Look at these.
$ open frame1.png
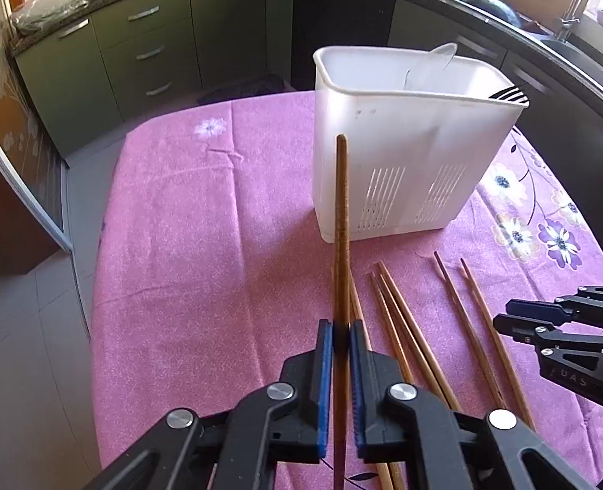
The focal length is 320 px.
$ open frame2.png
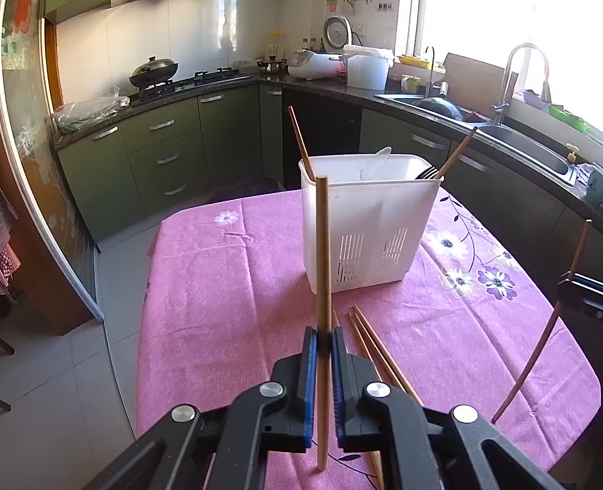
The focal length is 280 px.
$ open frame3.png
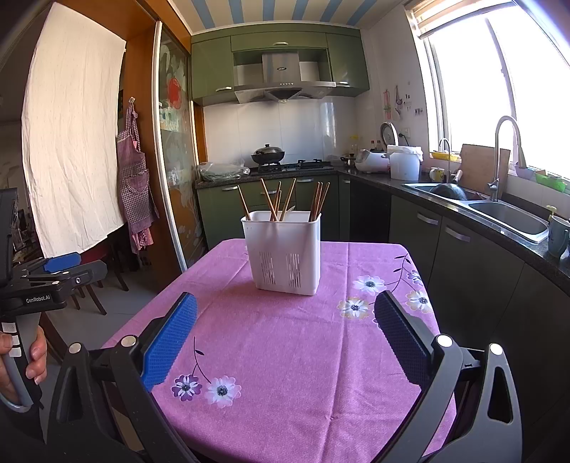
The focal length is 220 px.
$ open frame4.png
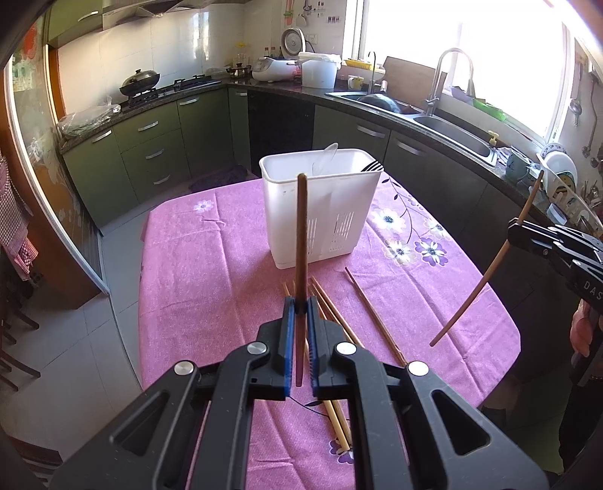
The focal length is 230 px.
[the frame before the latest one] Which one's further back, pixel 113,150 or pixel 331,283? pixel 113,150
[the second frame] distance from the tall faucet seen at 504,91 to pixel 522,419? 46.7 inches
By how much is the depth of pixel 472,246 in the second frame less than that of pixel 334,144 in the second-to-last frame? 74.2 inches
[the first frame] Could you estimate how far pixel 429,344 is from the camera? 9.3 inches
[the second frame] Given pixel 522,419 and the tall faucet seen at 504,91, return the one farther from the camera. the tall faucet seen at 504,91
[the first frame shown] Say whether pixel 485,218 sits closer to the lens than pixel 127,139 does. yes
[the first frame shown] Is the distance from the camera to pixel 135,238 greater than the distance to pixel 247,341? yes
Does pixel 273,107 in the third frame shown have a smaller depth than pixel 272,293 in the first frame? no
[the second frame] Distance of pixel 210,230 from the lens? 17.9 inches
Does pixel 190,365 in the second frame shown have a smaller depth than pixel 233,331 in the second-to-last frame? yes
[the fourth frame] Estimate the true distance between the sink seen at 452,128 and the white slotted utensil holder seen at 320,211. 42.1 inches
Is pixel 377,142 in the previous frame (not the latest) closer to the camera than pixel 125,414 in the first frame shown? no
